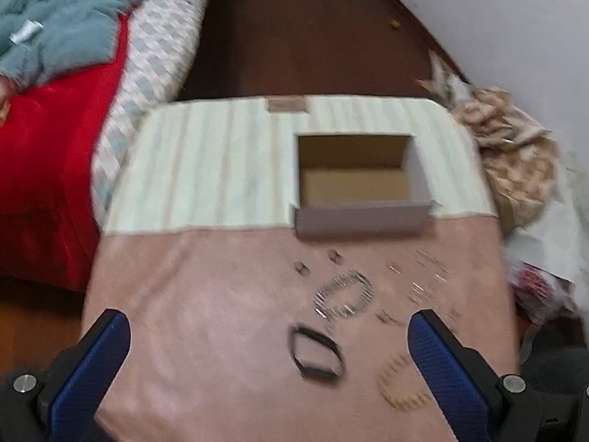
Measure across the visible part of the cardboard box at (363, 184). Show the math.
True span ≈ 14.6 cm
Endpoints: (363, 134), (363, 238)
Apparent span = 238 - 134 = 104 px
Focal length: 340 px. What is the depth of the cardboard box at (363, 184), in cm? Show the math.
Distance = focal length × true span / apparent span = 340 × 14.6 / 104 = 47.7 cm
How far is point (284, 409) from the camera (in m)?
0.33
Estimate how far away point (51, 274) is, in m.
0.64
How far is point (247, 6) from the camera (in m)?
1.84
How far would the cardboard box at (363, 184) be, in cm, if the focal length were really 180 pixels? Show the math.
Distance = focal length × true span / apparent span = 180 × 14.6 / 104 = 25.3 cm
